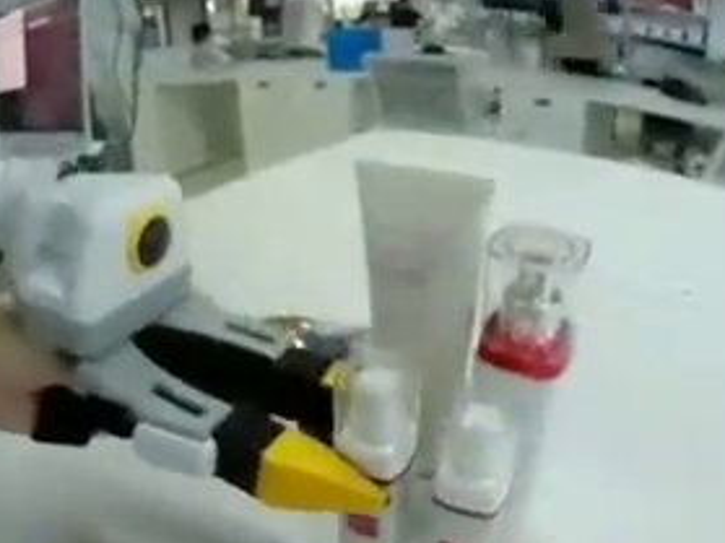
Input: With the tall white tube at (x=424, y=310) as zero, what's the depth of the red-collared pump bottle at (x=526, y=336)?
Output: -3.1 centimeters
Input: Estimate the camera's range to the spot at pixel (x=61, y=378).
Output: 21.9 centimeters
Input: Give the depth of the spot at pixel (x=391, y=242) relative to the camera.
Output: 23.7 centimeters
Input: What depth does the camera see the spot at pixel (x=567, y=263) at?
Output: 19.6 centimeters
